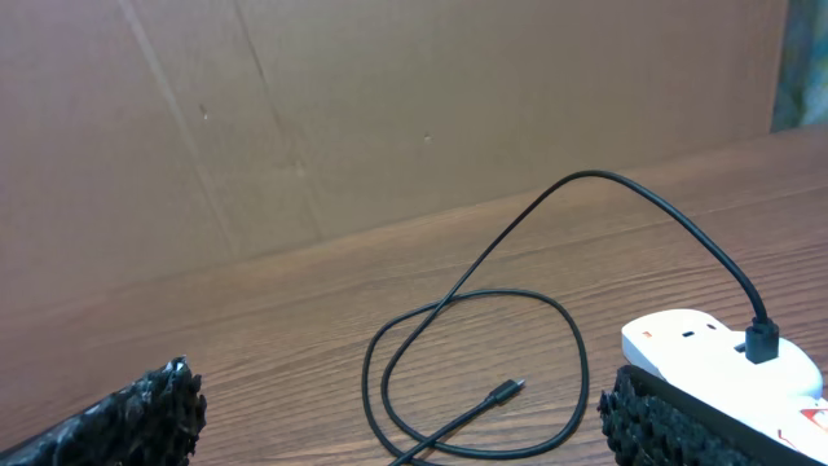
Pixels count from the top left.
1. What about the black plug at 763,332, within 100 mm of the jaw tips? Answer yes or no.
No.
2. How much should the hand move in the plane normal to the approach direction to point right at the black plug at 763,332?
Right by 175 mm and down by 60 mm.
